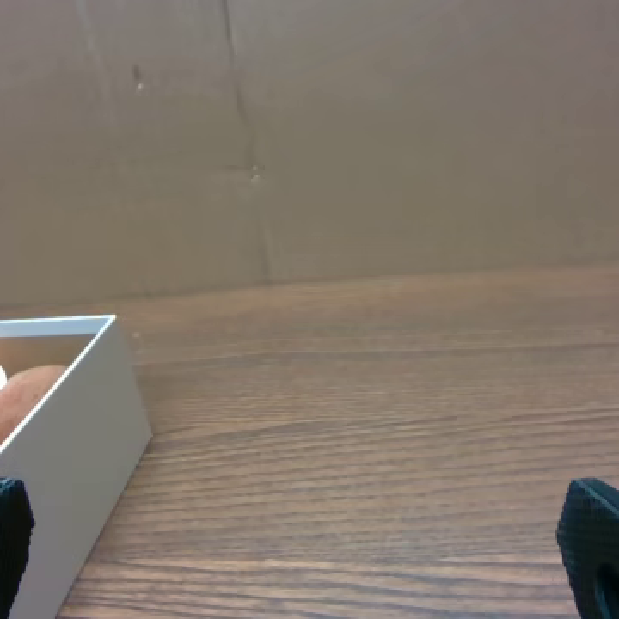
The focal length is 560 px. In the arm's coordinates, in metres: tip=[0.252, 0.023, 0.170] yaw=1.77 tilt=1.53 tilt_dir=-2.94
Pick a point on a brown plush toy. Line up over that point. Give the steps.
Brown plush toy: pixel (14, 401)
Spot straight below the gripper: below the picture
Offset right in the picture ≈ -0.170 m
Offset up in the picture ≈ 0.188 m
Picture right, in the arm's axes = (cos(yaw), sin(yaw)) = (cos(1.77), sin(1.77)) = (-0.198, 0.980)
Picture up, in the arm's axes = (-sin(yaw), cos(yaw)) = (-0.980, -0.198)
Move = offset right × picture right + offset up × picture up = -0.170 × (-0.198, 0.980) + 0.188 × (-0.980, -0.198) = (-0.151, -0.204) m
Goal = tip + move = (0.252, 0.023) + (-0.151, -0.204) = (0.101, -0.181) m
Length of the move = √((-0.151)² + (-0.204)²) = 0.254 m
Already lined up (within 0.02 m)? 0.254 ≥ 0.02, so no
